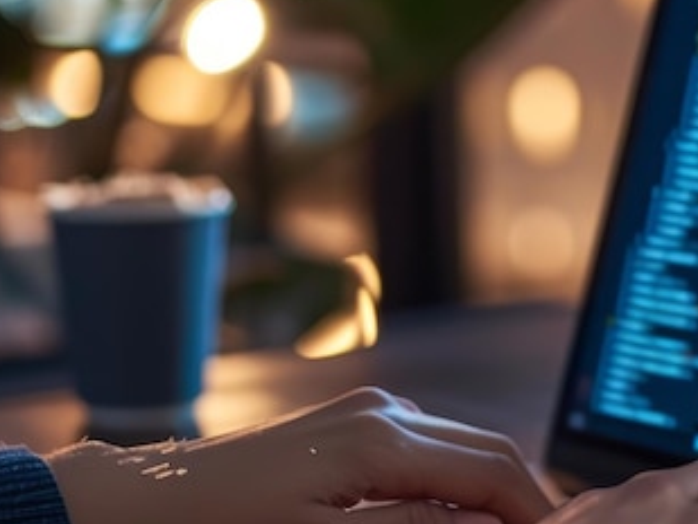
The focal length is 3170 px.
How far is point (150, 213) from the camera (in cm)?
132.3
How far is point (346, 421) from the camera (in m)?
1.03
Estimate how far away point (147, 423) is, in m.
1.33
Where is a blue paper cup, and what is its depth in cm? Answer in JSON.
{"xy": [138, 297], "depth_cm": 132.6}
